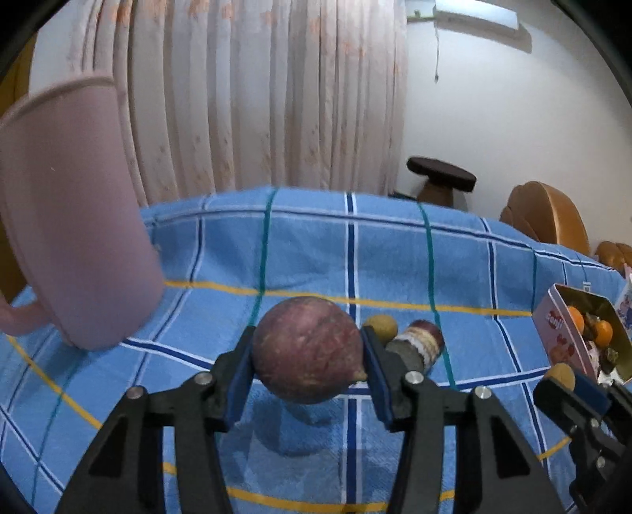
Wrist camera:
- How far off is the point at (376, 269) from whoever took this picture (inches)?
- approximately 8.4 inches
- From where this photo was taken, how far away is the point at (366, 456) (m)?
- approximately 0.107 meters
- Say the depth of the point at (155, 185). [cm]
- approximately 65.5 centimeters
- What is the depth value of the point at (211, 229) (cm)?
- approximately 23.1 centimeters
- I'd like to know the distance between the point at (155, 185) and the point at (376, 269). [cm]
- approximately 77.7 centimeters
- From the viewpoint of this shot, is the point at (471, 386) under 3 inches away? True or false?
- false
